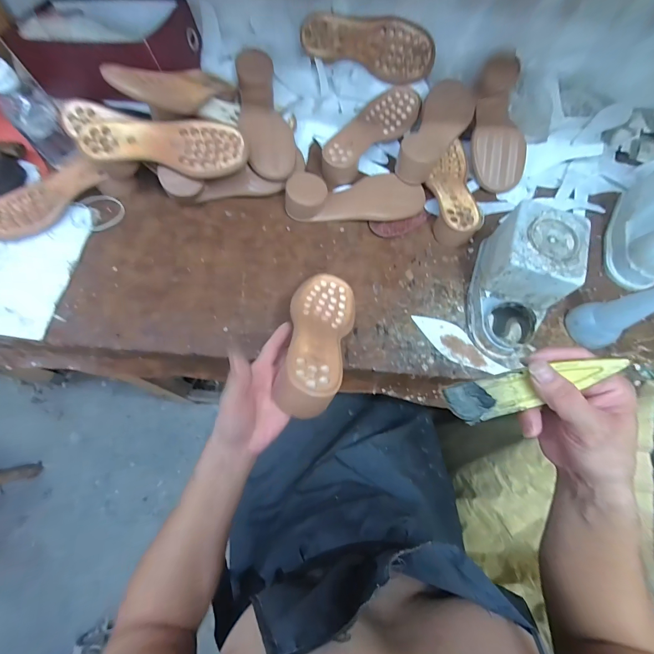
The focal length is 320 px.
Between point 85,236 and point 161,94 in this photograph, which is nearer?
point 161,94

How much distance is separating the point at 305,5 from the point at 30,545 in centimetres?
157.9

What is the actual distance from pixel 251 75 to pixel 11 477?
1261 mm

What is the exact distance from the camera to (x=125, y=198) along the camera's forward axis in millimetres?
561

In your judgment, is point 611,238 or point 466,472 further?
point 466,472

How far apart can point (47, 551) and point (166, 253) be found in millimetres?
1115

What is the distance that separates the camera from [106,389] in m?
1.101

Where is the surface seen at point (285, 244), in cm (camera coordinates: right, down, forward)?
(-7.0, -14.0, 54.2)

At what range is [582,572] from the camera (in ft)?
0.945

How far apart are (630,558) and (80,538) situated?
4.437 feet

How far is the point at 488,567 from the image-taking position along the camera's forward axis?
55.1 centimetres

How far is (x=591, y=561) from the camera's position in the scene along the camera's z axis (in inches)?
10.94

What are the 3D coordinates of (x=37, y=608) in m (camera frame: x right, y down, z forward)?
(-0.852, 0.827, 0.961)

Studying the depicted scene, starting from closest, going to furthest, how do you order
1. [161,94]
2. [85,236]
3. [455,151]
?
[161,94]
[85,236]
[455,151]

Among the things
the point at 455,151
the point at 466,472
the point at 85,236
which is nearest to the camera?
the point at 85,236

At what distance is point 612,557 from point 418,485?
29.2cm

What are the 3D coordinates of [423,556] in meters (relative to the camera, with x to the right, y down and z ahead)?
(0.089, 0.211, 0.294)

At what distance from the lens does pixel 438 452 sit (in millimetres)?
593

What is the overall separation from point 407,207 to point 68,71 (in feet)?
2.116

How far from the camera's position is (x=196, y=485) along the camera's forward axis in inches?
13.37

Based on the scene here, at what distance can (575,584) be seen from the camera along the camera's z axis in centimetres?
29.6

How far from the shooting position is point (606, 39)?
585 mm

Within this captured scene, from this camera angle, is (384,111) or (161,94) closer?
(161,94)
